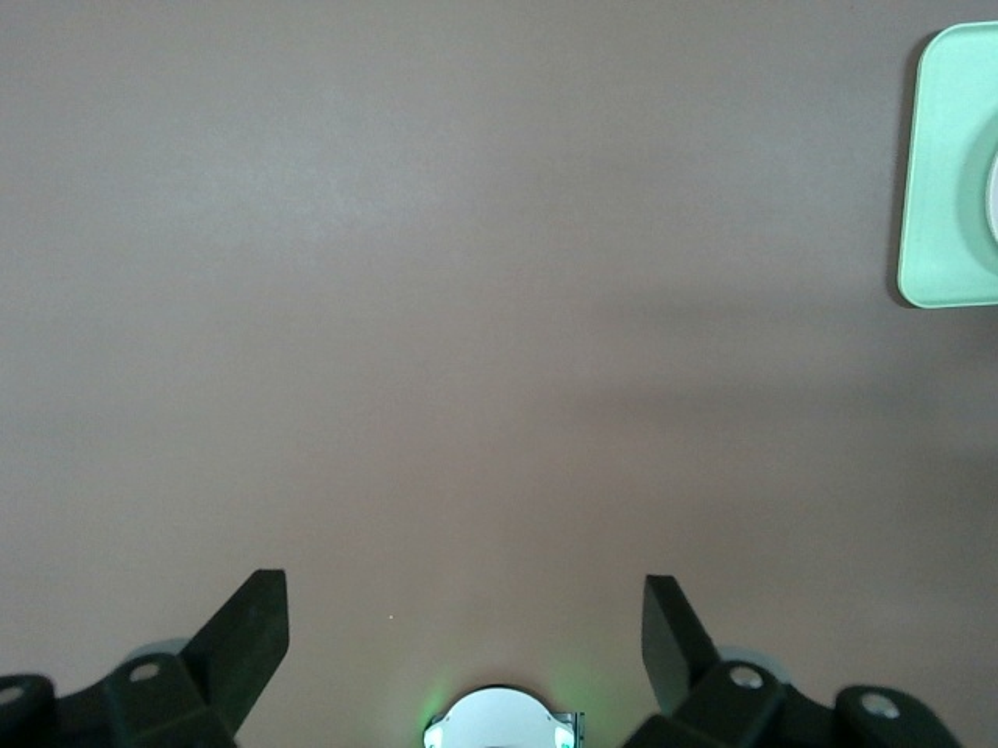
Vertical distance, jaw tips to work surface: 49.2 centimetres.
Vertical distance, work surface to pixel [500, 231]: 0.0 centimetres.
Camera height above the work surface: 63.7 centimetres.
